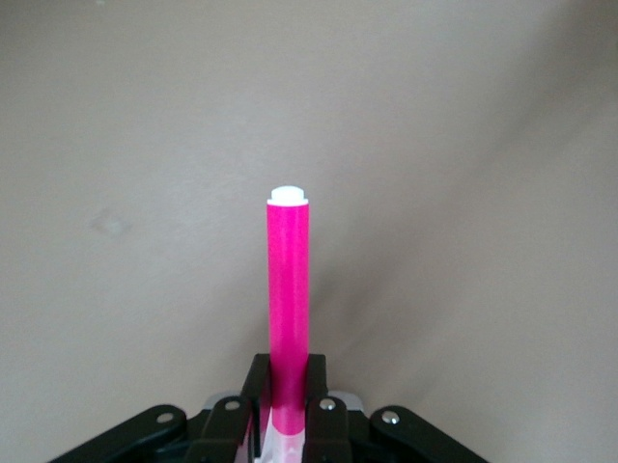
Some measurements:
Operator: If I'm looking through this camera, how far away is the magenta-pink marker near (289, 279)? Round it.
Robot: Roughly 13 centimeters.
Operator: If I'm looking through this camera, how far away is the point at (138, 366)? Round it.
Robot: Roughly 33 centimeters.
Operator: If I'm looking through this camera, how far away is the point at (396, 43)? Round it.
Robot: Roughly 35 centimeters.
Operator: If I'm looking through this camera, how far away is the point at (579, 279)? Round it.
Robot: Roughly 38 centimeters.
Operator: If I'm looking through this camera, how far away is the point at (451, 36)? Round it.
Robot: Roughly 36 centimeters.
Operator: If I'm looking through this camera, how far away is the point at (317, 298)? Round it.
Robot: Roughly 35 centimeters.
